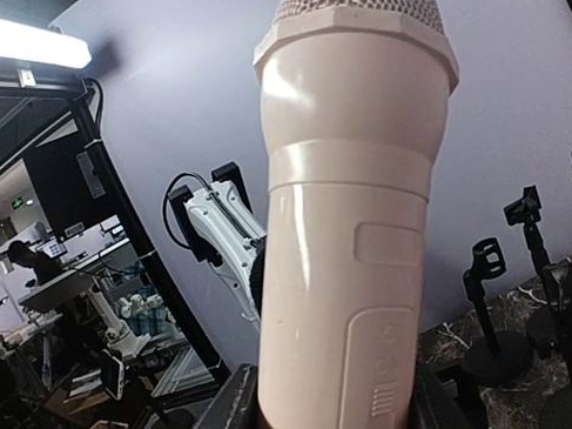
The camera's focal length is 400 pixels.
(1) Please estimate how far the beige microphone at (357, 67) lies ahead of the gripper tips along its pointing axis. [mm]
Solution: 16 mm
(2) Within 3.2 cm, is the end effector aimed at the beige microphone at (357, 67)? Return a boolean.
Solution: false
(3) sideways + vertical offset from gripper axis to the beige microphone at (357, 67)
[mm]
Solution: 5 mm to the right / 74 mm up
